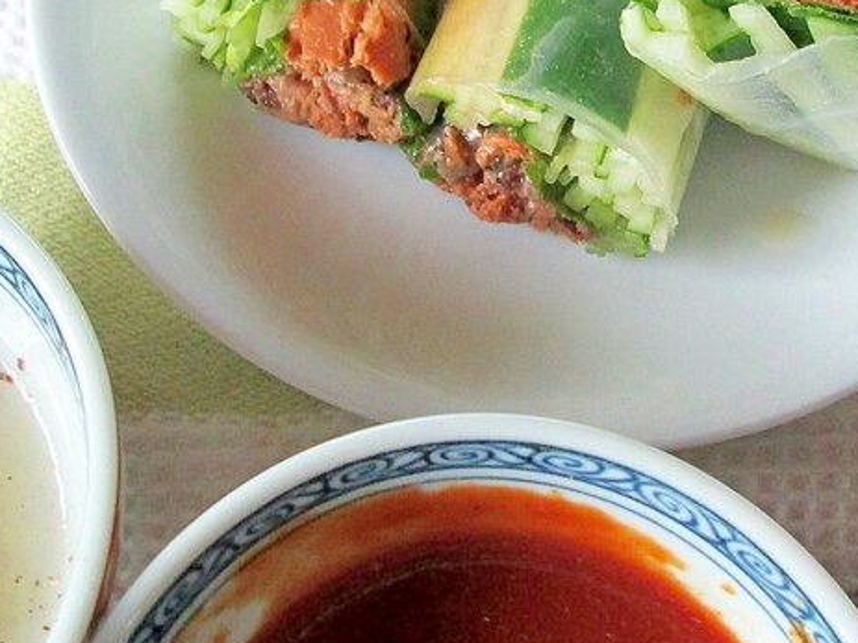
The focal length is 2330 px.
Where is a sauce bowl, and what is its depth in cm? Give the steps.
Location: (362, 547)
Edge pixels: (102, 629), (851, 606)
Apparent size = sqrt((851 - 102)**2 + (629 - 606)**2) = 749 px
Physical size ~ 10.7 cm
Depth = focal length * physical size / apparent size = 2330 * 10.7 / 749 = 33.3 cm
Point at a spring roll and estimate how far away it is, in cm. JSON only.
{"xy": [556, 67], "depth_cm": 41.0}
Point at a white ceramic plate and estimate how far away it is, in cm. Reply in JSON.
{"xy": [416, 249], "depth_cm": 41.5}
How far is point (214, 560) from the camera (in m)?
0.329
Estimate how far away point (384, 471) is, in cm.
33.7
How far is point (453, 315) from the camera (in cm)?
40.5
